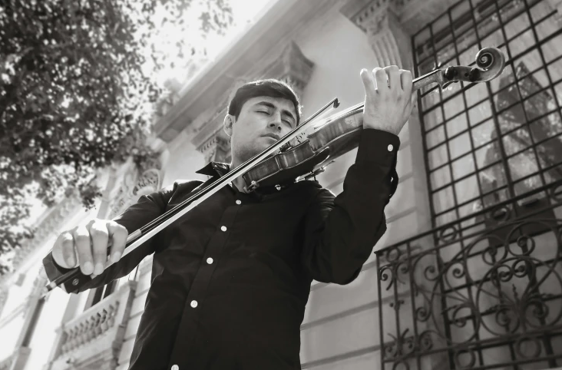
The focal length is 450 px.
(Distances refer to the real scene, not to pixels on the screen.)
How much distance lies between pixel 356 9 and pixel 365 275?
4.17m

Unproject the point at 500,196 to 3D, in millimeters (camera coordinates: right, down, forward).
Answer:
(2303, 125, 4663)

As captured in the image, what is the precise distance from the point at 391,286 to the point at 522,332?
55.6 inches

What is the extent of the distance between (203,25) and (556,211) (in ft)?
25.7

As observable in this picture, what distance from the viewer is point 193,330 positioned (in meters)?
1.50

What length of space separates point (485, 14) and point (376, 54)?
1.45 meters

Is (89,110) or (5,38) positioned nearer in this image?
(5,38)

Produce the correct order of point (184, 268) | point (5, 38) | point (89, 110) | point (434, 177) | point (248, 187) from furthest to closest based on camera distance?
1. point (89, 110)
2. point (5, 38)
3. point (434, 177)
4. point (248, 187)
5. point (184, 268)

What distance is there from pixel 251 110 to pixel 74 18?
6.99 metres

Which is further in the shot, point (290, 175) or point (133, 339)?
point (133, 339)

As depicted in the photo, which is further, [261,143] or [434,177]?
[434,177]

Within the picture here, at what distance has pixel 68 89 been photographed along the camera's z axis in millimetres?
8743

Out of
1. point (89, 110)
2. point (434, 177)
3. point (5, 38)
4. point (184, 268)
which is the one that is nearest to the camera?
point (184, 268)

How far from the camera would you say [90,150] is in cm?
971

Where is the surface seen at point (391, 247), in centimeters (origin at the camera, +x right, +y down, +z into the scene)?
(113, 64, 455)

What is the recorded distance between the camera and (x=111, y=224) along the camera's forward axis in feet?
4.49

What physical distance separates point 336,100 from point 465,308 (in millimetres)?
2951

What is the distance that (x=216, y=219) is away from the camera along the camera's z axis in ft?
6.39

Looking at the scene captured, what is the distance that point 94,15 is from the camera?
28.6 ft

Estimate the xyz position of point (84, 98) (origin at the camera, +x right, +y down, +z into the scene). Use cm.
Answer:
(-399, -175, 914)

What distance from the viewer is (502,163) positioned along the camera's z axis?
4.84 m

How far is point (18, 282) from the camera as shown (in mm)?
19650

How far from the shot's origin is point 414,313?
390cm
